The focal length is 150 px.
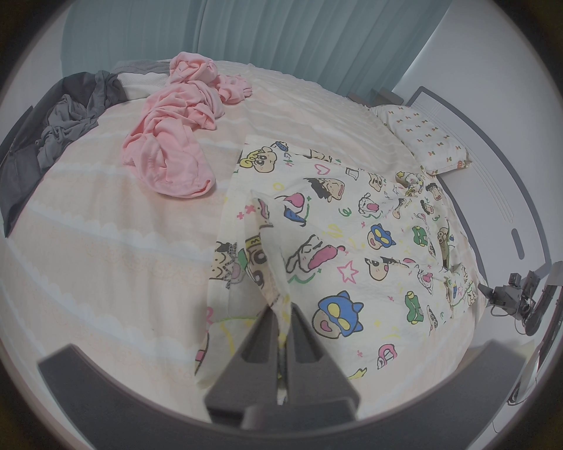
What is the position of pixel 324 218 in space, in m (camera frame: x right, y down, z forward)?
(0.046, -0.008, 0.159)

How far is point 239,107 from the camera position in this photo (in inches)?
10.04

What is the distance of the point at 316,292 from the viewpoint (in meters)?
0.116

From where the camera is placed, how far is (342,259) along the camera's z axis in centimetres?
13.9

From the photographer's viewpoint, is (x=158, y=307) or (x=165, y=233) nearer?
(x=158, y=307)

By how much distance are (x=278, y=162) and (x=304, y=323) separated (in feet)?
0.558

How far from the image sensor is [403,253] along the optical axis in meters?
0.186

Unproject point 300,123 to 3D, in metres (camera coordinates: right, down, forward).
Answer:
(0.043, -0.222, 0.291)

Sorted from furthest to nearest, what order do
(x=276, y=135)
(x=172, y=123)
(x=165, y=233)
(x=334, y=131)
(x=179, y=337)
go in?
(x=334, y=131), (x=276, y=135), (x=172, y=123), (x=165, y=233), (x=179, y=337)

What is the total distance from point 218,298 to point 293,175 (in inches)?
5.84

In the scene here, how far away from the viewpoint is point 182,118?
15.4 cm

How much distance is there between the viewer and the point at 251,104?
0.287m

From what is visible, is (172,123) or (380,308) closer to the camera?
(380,308)

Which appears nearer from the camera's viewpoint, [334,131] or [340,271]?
[340,271]

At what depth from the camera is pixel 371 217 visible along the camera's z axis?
0.195 metres

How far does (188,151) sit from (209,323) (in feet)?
0.590

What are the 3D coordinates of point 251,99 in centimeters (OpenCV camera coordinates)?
(-7.2, -30.7, 30.2)

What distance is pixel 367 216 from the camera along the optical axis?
0.192 m

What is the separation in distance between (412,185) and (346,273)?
0.323 meters

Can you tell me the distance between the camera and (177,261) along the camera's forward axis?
107mm

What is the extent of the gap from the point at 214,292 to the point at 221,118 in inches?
10.63

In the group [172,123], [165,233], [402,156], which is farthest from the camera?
[402,156]

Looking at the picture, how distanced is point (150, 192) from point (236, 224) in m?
0.104
